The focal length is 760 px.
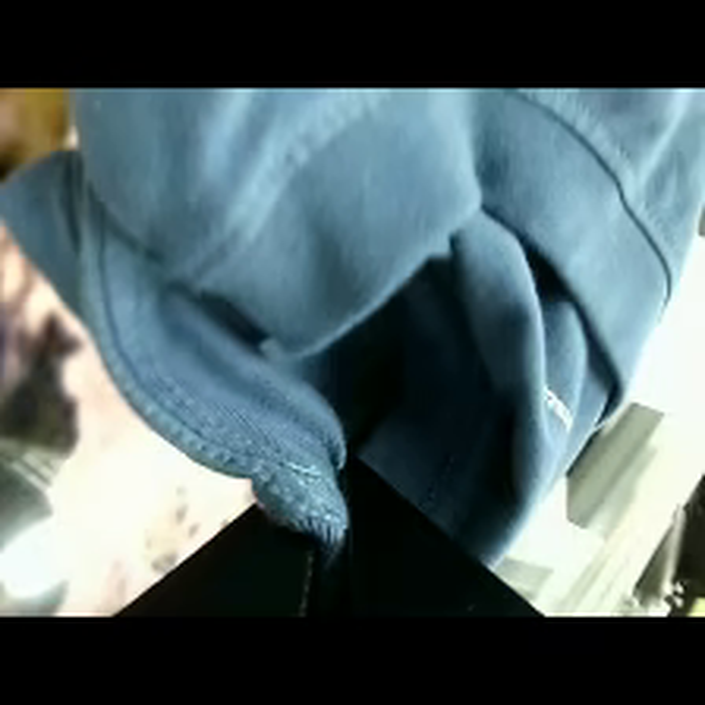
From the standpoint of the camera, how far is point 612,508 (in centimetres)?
51.5

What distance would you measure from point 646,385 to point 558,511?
0.395 ft

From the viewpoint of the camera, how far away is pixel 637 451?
0.520 meters

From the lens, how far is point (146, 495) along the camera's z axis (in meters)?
0.175

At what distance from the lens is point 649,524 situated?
0.580 metres

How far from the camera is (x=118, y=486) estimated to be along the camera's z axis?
0.550 ft

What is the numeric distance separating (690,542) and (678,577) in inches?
2.10

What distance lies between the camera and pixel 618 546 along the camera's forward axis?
0.554m

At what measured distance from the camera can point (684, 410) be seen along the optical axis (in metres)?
0.580

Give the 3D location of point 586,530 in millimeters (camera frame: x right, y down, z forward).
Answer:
(169, 109, 495)

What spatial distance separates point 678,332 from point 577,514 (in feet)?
0.502

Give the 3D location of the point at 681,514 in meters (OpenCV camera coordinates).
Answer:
(0.284, 0.121, 0.609)

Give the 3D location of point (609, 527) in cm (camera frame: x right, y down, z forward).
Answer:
(19.5, 11.3, 52.5)

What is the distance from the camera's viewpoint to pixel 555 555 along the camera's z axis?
0.466 m

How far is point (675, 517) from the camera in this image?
601mm
